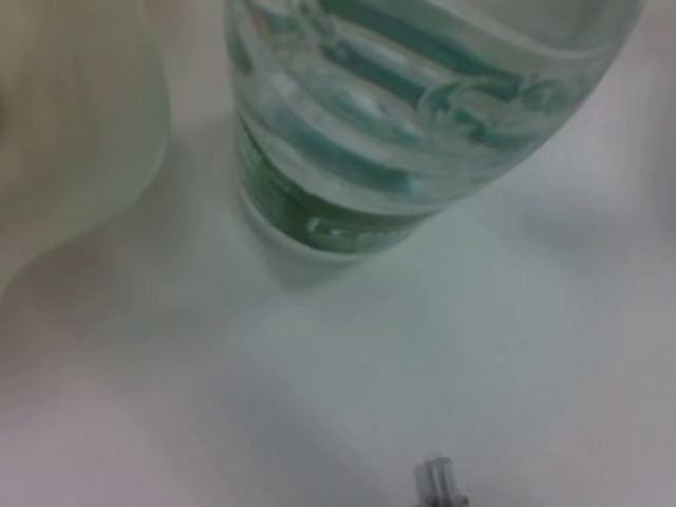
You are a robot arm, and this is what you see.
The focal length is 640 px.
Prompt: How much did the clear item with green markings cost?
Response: I can't tell from a photo.

Prompt: What's the distance to the surface at (454, 442) from the camera position? Give it in inches.
Response: In camera coordinates, the surface at (454, 442) has a depth of 7.8 inches.

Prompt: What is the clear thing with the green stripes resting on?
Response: It is resting on a plain, pale surface.

Prompt: Estimate the real-world distance between the surface at (381, 285) and the spot at (423, 126). Give it in inches.
Response: Going straight from the surface at (381, 285) to the spot at (423, 126) covers 4.7 inches.

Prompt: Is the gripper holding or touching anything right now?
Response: No, I can't see the gripper holding or touching anything in this photo.

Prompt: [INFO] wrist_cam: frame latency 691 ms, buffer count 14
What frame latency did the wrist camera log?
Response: The logged frame latency was 691 ms.

